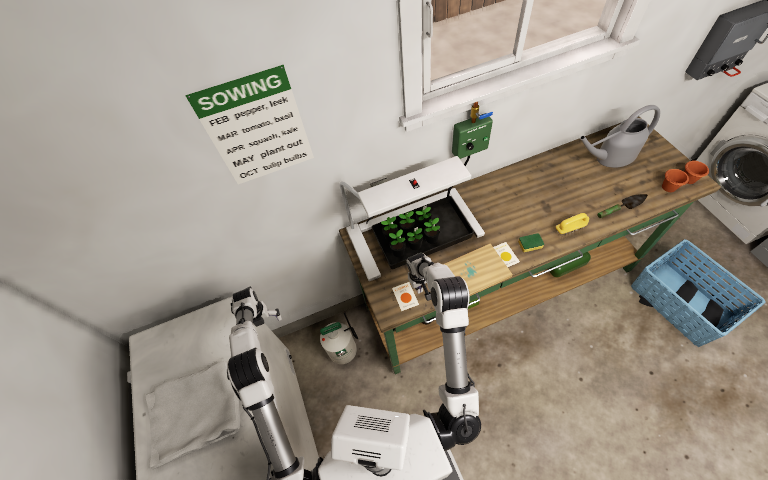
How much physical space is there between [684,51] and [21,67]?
99.98 inches

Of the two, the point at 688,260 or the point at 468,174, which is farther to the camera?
the point at 688,260

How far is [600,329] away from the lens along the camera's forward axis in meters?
2.513

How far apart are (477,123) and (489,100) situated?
100mm

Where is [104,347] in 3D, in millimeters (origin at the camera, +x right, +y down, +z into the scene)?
(-1299, 500, 1891)

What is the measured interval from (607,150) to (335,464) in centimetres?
183.3

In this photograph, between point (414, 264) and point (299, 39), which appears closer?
point (299, 39)

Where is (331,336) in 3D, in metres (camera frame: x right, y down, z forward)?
(-0.293, 0.539, 2.271)

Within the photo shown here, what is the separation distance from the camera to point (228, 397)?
1.624 meters

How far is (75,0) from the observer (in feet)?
3.031

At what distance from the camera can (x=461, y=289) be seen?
112.0 centimetres

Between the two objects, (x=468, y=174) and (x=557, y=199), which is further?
(x=557, y=199)

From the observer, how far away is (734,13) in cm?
182.1

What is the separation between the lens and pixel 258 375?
1.082 meters

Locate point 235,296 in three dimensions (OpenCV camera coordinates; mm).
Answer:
(-492, 187, 1349)

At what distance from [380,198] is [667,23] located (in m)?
1.452

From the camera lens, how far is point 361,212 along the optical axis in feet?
6.399

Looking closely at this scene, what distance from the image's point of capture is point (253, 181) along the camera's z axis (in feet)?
5.059

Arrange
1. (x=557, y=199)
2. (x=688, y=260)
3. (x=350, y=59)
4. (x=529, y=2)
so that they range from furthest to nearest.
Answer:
(x=688, y=260) > (x=557, y=199) > (x=529, y=2) > (x=350, y=59)

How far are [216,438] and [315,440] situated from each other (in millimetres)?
895

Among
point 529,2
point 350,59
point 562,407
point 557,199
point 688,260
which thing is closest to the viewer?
point 350,59

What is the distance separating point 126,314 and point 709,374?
310.7cm

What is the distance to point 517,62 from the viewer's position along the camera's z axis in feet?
5.382
